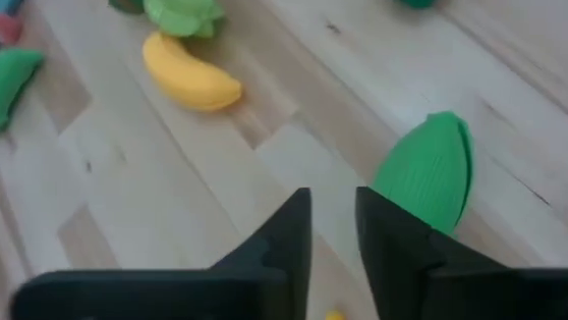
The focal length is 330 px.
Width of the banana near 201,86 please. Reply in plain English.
The banana near 201,86: about 34 millimetres.
